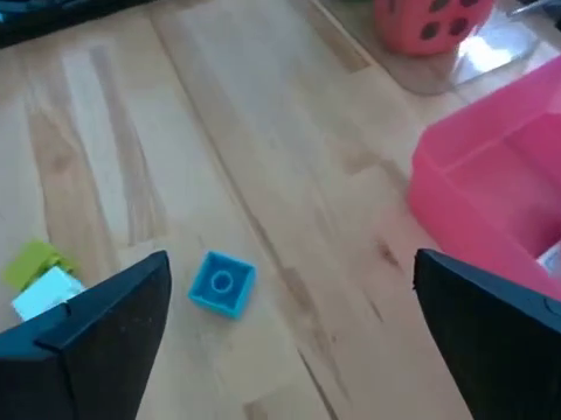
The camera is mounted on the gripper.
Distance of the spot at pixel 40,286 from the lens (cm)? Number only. 22.3
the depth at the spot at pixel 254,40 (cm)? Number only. 37.6
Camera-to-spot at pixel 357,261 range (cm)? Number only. 26.1
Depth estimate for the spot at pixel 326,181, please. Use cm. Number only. 29.3
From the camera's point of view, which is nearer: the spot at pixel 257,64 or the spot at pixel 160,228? spot at pixel 160,228
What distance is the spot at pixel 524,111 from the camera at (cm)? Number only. 29.3
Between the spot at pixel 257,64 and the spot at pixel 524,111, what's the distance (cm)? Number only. 22.5
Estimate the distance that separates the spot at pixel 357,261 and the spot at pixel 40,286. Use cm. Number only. 20.1
